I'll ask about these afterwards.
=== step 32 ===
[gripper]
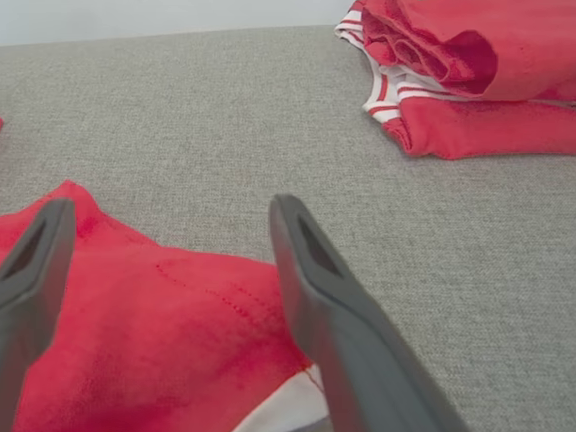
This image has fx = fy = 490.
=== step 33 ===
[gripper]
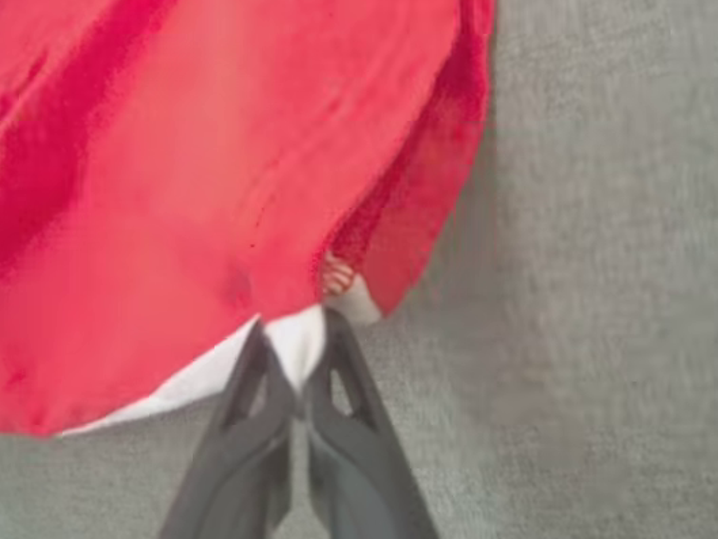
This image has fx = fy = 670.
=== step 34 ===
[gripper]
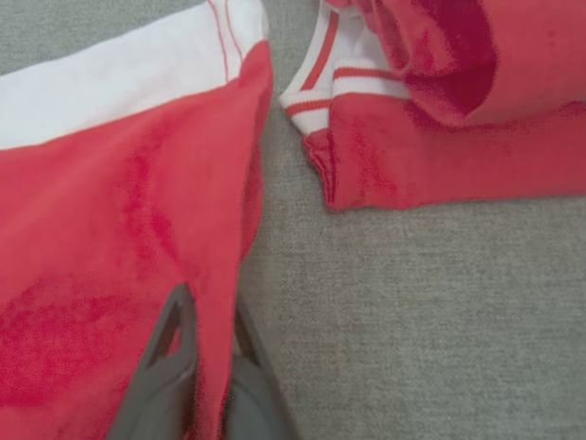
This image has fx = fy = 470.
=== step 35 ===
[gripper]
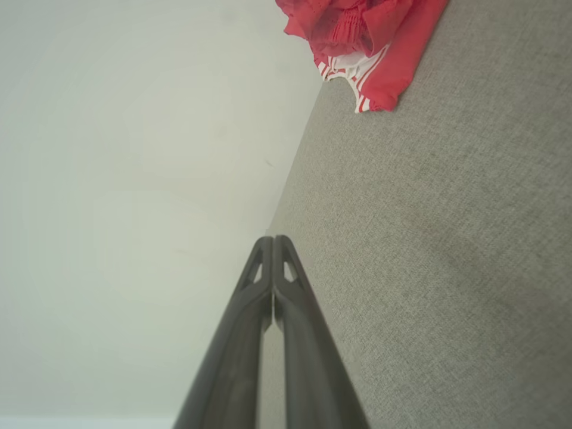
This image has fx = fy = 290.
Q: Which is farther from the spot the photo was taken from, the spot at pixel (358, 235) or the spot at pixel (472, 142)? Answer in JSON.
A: {"result": "spot at pixel (358, 235)"}
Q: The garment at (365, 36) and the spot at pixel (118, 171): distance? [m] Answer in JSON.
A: {"result_m": 0.492}
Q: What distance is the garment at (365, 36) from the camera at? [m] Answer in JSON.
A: {"result_m": 0.215}
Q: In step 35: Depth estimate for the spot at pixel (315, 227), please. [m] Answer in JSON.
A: {"result_m": 0.326}
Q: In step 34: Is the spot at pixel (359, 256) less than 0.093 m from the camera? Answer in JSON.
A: {"result": false}
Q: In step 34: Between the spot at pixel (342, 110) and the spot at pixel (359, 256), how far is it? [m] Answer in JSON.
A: {"result_m": 0.043}
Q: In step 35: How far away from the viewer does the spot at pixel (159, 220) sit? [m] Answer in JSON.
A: {"result_m": 0.594}
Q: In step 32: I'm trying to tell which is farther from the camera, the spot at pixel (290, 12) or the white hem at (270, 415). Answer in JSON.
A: {"result": "spot at pixel (290, 12)"}
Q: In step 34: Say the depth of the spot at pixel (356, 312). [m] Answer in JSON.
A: {"result_m": 0.131}
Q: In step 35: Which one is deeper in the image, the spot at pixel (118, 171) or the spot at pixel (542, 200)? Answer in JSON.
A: {"result": "spot at pixel (118, 171)"}
